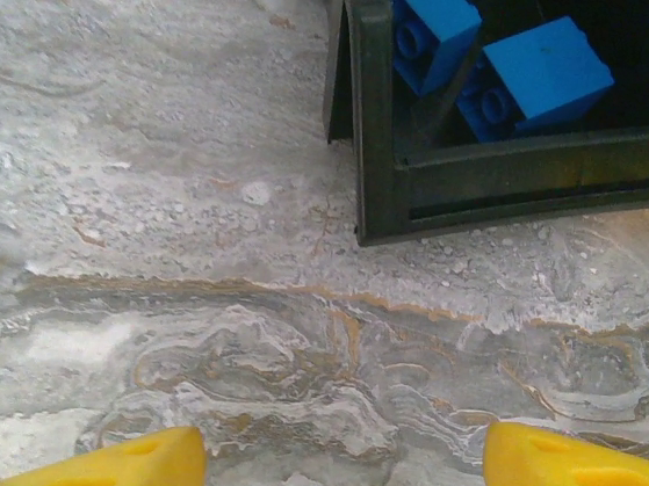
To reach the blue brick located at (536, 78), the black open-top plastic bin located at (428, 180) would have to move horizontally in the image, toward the right.
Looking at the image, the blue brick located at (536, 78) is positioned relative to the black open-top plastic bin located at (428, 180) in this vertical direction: up.
